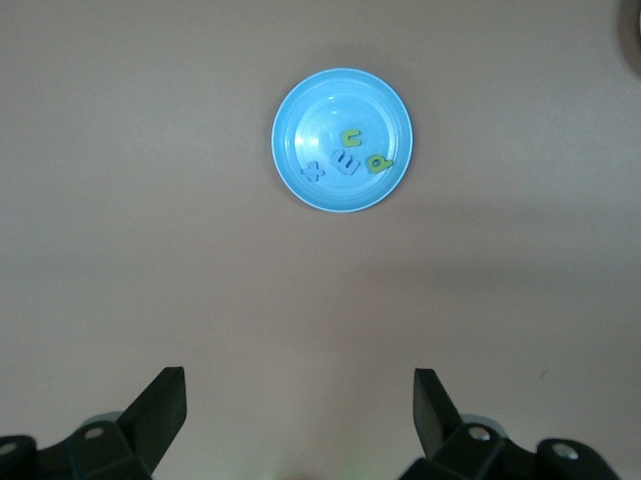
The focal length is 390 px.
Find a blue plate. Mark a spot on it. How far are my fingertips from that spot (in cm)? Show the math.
Where the fingertips would meet: pixel (299, 390), depth ~ 16.4 cm
Blue plate: pixel (342, 135), depth ~ 56.8 cm
Forward = object depth - fingertip depth = 56.8 - 16.4 = 40.4 cm
Right of the fingertips ~ 3.7 cm
Down from the fingertips ~ -22.2 cm
Straight-line distance = sqrt(forward**2 + right**2 + down**2) = sqrt(40.4**2 + 3.7**2 + (-22.2)**2) = 46.2 cm
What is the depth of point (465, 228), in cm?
59.1
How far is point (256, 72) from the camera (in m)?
0.561
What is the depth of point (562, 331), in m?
0.617
